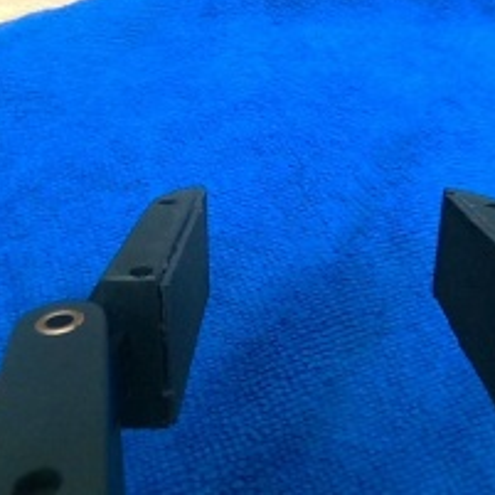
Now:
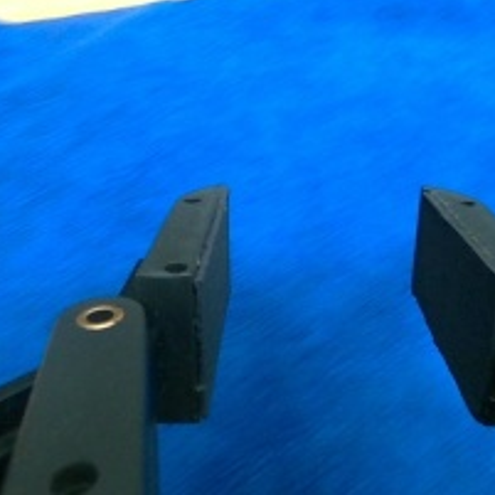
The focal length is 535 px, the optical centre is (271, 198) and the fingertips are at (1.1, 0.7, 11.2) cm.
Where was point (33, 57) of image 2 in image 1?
out of view
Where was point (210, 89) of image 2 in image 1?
[90, 104]
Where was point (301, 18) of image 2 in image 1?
[190, 15]
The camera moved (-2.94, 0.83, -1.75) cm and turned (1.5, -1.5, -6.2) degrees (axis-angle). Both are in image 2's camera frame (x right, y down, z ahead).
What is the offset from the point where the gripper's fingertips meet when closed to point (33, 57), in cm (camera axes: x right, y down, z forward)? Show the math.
Match in image 1: out of view, so can't triangulate
Depth: about 19.4 cm
Right of the camera = (x - centre x) * depth / focal length = (33 - 271) * 19.4 / 535 = -8.6 cm
Down from the camera = (y - centre y) * depth / focal length = (57 - 198) * 19.4 / 535 = -5.1 cm
From the fingertips = (right, down, depth) - fingertips = (-8.6, -5.1, 19.4) - (1.1, 0.7, 11.2) = (-9.7, -5.8, 8.2) cm
Between the fingers? no
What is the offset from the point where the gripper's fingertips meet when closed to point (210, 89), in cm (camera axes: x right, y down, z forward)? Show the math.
Match in image 1: (90, 104)
Lens distortion: small
Without the rotation = (90, 104) rotated by (-1.5, 1.5, 6.2) degrees = (117, 101)
Disparity in x = 117 - 210 = -93 px
Pixels from centre = 117 - 271 = -154 px
Depth = (focal length * move right - pixels from centre * move ahead) / disparity = (535 * (-2.94) - (-154) * (-1.75)) / (-93) = (-1572.9 - 269.5) / (-93) = -1842.4 / (-93) = 19.8 cm
Right of the camera = (x - centre x) * depth / focal length = (210 - 271) * 19.8 / 535 = -2.3 cm
Down from the camera = (y - centre y) * depth / focal length = (89 - 198) * 19.8 / 535 = -4.0 cm
From the fingertips = (right, down, depth) - fingertips = (-2.3, -4.0, 19.8) - (1.1, 0.7, 11.2) = (-3.4, -4.7, 8.6) cm
Between the fingers? no
